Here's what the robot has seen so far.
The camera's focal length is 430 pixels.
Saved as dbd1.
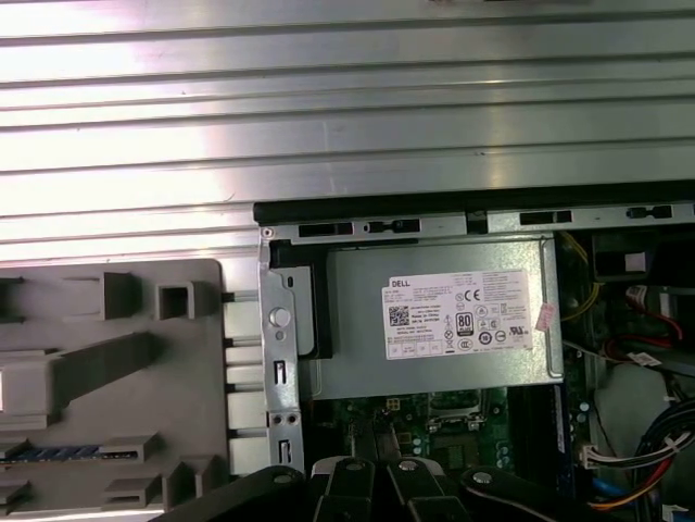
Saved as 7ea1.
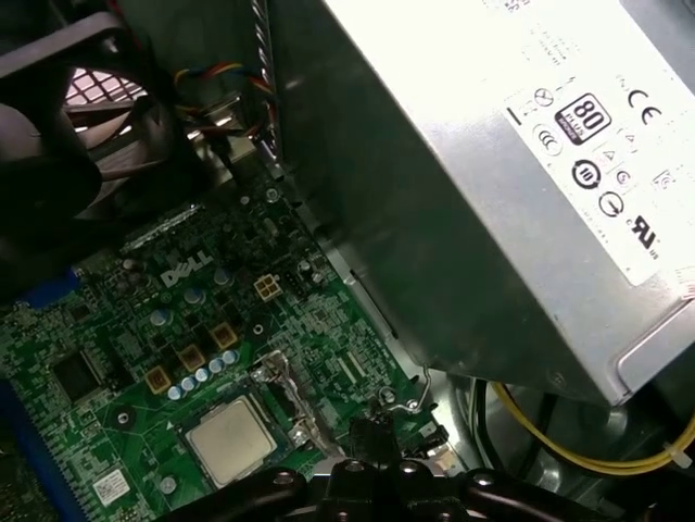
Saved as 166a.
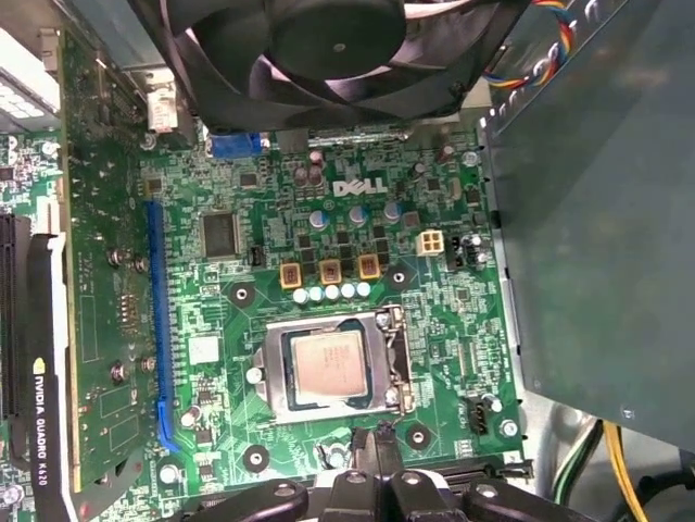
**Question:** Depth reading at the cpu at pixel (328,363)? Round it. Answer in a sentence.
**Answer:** From the look of it, the cpu at pixel (328,363) is 0.20 m from the camera.

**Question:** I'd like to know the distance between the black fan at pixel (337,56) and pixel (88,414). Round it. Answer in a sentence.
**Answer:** The vector from the black fan at pixel (337,56) to pixel (88,414) has a length of 0.13 m.

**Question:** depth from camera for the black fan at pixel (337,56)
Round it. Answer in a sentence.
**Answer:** The estimated depth of the black fan at pixel (337,56) from the camera is 0.12 m.

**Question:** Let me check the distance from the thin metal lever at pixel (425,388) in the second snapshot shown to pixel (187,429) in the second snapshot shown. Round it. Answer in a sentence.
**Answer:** The distance of the thin metal lever at pixel (425,388) in the second snapshot shown from pixel (187,429) in the second snapshot shown is about 0.12 m.

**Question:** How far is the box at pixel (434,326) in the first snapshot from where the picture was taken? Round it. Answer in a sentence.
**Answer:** Relative to the camera, the box at pixel (434,326) in the first snapshot sits at a depth of 0.22 m.

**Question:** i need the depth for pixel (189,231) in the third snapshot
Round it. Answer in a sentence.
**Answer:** The camera sees pixel (189,231) in the third snapshot at a depth of 0.20 m.

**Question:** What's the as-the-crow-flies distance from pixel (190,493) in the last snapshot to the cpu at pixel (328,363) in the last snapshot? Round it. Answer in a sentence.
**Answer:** Pixel (190,493) in the last snapshot and the cpu at pixel (328,363) in the last snapshot are 0.08 m apart.

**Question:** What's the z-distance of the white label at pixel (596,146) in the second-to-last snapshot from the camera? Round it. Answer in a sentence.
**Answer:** The camera is separated from the white label at pixel (596,146) in the second-to-last snapshot by 0.09 m.

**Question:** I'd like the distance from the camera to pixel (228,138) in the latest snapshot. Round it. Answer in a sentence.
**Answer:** The camera sees pixel (228,138) in the latest snapshot at a depth of 0.19 m.

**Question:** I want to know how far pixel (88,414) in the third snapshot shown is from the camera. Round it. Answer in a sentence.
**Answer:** The depth at pixel (88,414) in the third snapshot shown is 0.13 m.

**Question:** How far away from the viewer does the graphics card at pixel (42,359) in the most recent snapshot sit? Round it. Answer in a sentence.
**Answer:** The picture puts the graphics card at pixel (42,359) in the most recent snapshot at a depth of 0.13 m.

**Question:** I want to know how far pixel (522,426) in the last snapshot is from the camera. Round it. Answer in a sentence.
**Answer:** The camera's distance to pixel (522,426) in the last snapshot comes out to 0.21 m.

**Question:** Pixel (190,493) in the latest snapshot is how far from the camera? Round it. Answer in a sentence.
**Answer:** Pixel (190,493) in the latest snapshot is at a depth of 0.19 m.

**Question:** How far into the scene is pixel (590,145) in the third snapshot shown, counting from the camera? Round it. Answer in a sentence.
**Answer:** Pixel (590,145) in the third snapshot shown has a depth from the camera of 0.15 m.

